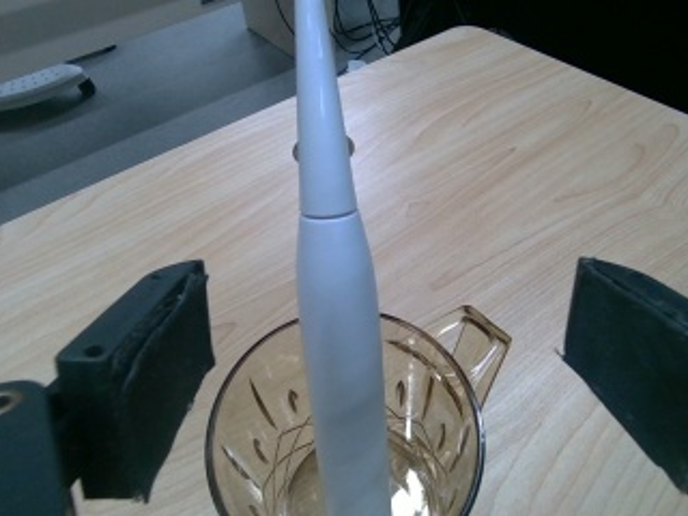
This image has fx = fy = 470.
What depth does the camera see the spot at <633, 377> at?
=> 3.1 inches
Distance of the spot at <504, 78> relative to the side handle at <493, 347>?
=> 13.5 inches
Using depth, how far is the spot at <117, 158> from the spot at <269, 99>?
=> 20.5 inches
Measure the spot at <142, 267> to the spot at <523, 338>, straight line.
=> 9.4 inches
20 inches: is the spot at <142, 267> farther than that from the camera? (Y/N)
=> N
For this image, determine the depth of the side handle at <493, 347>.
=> 6.3 inches
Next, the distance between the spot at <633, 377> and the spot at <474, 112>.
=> 13.8 inches
